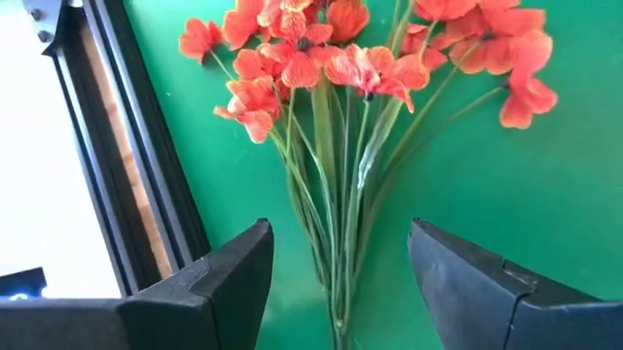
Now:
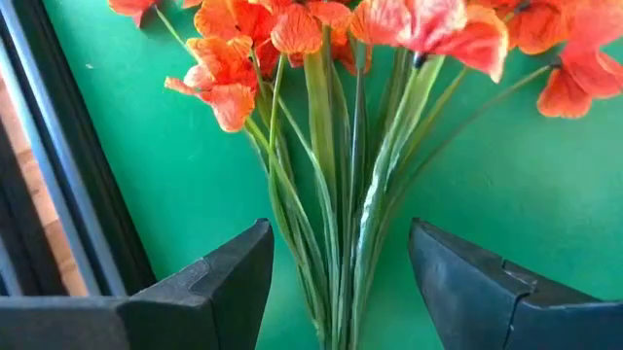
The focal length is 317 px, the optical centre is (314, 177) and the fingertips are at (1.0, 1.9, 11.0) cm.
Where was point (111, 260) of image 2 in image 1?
[182, 234]
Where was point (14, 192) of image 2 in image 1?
[121, 183]
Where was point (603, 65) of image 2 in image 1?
[531, 89]
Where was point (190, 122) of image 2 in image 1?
[234, 134]
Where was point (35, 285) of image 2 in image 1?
[134, 249]
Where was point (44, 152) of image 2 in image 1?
[139, 156]
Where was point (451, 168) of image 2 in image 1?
[433, 171]
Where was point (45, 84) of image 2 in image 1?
[141, 108]
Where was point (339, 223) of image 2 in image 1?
[338, 211]
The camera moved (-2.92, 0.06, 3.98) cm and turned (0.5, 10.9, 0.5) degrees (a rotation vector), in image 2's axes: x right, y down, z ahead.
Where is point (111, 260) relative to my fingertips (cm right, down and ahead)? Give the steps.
In image 1: (182, 234)
Lens distortion: small, but there's too little parallax to triangulate reliably
Depth ≈ 14.2 cm
Right of the camera = (x - centre x) × depth / focal length = (111 - 314) × 14.2 / 317 = -9.1 cm
Down from the camera = (y - centre y) × depth / focal length = (260 - 177) × 14.2 / 317 = 3.7 cm
From the fingertips = (right, down, depth) - fingertips = (-9.1, 3.7, 14.2) - (1.0, 1.9, 11.0) = (-10.1, 1.8, 3.2) cm
Between the fingers? no
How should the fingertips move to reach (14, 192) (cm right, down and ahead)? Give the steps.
In image 1: (121, 183)
Lens distortion: small, but there's too little parallax to triangulate reliably
Depth ≈ 16.6 cm
Right of the camera ≈ -16.0 cm
Down from the camera ≈ 0.8 cm
From the fingertips = (right, down, depth) - fingertips = (-16.0, 0.8, 16.6) - (1.0, 1.9, 11.0) = (-17.0, -1.1, 5.6) cm
Between the fingers? no
